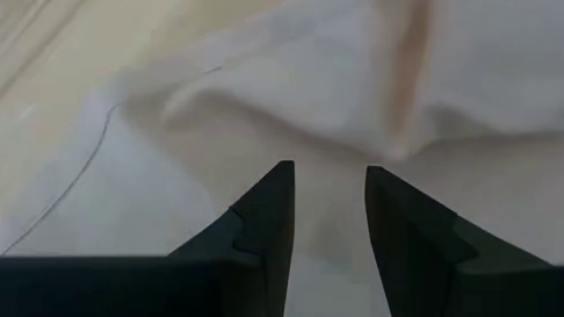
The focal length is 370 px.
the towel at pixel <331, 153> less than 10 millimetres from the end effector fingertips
No
